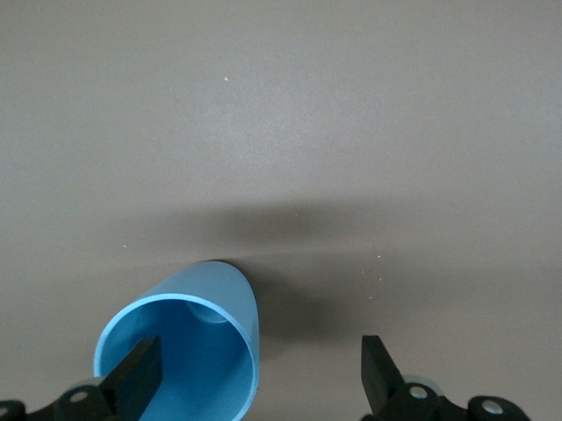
Operator: Determine whether the spot at (382,33) is positioned at a distance of less than 55 centimetres from the camera. Answer yes or no.
Robot: yes
Operator: Report the depth value at the spot at (314,394). (Unit: centimeters)
Robot: about 28.4 centimetres
Operator: Please estimate how far the spot at (447,111) lies from the spot at (328,383). (Unit: centimeters)
Robot: about 23.6 centimetres
Operator: Which one is more in the foreground, the spot at (328,383) or the spot at (54,110)?
Robot: the spot at (54,110)
